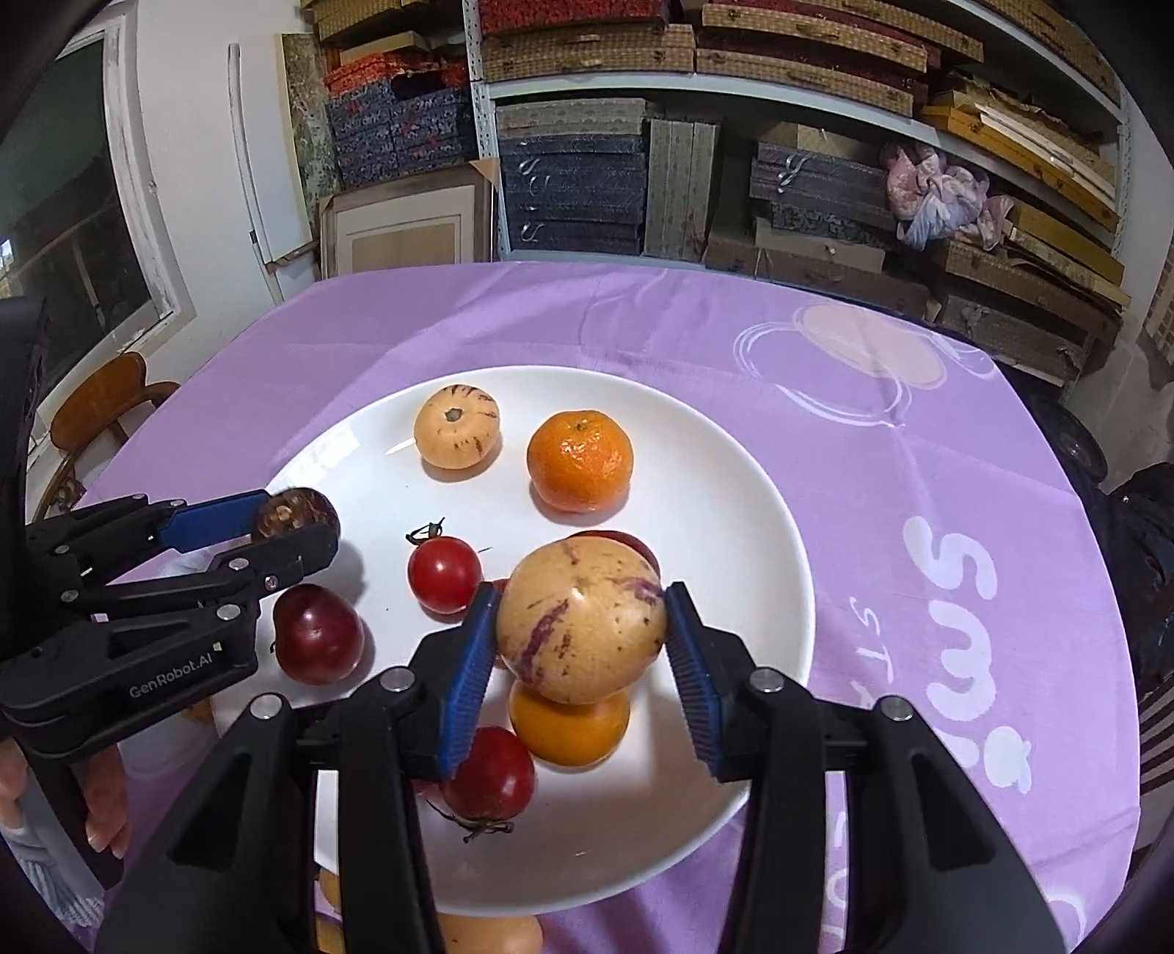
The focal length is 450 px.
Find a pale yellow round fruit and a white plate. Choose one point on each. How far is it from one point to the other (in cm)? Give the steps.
Pale yellow round fruit: pixel (580, 614), depth ≈ 9.8 cm
White plate: pixel (593, 833), depth ≈ 11.0 cm
Difference in the image plane ≈ 8.1 cm
Depth difference = 11.0 − 9.8 = 1.2 cm
Distance = √(difference in the image plane² + depth difference²) = √(8.1² + 1.2²) = 8.2 cm
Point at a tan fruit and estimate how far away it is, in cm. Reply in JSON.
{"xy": [458, 422], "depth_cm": 22.1}
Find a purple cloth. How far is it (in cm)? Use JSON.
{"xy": [902, 455], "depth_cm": 24.2}
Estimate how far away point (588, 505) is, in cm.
19.7
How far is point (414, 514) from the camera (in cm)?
22.0
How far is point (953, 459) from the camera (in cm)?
23.9
